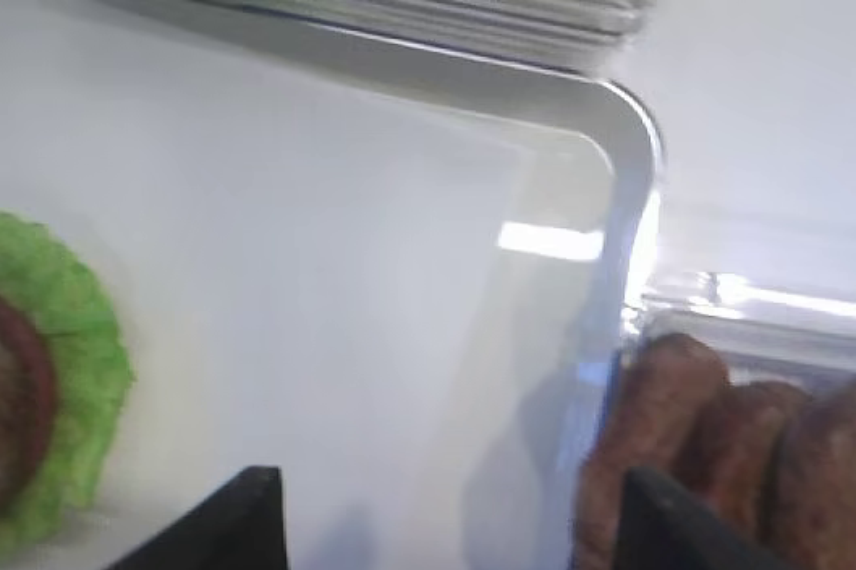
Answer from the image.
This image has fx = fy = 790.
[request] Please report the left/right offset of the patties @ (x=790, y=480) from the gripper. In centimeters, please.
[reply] Maybe 8.9 cm right.
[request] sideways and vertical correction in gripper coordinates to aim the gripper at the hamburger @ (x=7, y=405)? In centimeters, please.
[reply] It's 12.8 cm left and 2.8 cm down.
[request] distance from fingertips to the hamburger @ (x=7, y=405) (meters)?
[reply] Approximately 0.169 m.
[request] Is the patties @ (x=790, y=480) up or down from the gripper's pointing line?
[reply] Go down.
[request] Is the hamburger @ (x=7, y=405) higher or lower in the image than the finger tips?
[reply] The hamburger @ (x=7, y=405) is higher in the image.
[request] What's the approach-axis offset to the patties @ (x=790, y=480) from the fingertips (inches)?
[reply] The patties @ (x=790, y=480) is 3.1 in ahead.
